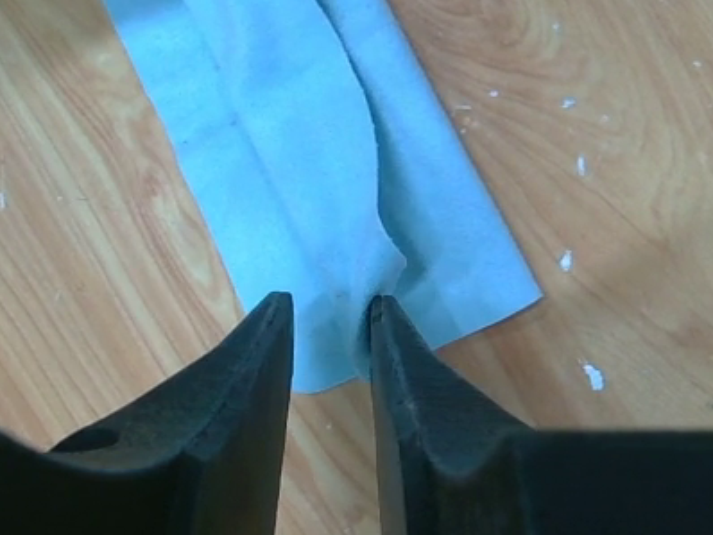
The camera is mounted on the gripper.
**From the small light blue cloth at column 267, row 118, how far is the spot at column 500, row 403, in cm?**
8.4 centimeters

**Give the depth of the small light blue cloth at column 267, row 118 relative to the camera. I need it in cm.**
15.9 centimeters

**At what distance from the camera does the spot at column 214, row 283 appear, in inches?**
6.6 inches

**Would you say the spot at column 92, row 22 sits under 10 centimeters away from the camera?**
no

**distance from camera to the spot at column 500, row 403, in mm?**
159 millimeters

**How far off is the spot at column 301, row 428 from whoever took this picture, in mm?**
167 millimeters

